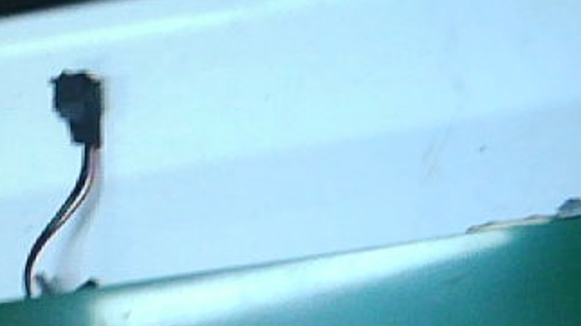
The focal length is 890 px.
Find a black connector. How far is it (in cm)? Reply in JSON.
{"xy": [78, 101], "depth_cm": 44.1}
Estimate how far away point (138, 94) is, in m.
0.449
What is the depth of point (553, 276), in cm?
30.5
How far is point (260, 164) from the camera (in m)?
0.421
